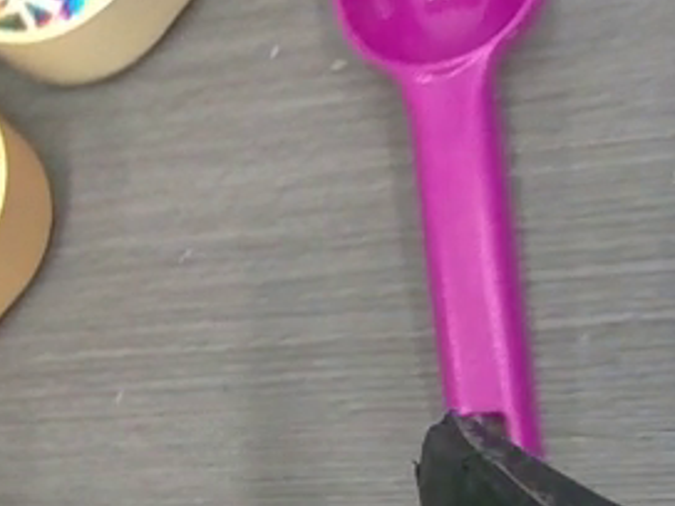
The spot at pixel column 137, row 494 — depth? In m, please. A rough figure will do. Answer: The camera is 0.32 m from the spot at pixel column 137, row 494.
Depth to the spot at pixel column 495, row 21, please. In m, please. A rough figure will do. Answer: It's 0.31 m away.
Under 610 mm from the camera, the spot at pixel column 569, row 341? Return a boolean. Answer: true
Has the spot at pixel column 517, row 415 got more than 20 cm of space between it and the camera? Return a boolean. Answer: true
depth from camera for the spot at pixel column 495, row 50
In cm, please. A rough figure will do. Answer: Around 29 cm.
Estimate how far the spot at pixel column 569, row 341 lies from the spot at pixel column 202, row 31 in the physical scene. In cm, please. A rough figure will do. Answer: I'd say 15 cm.
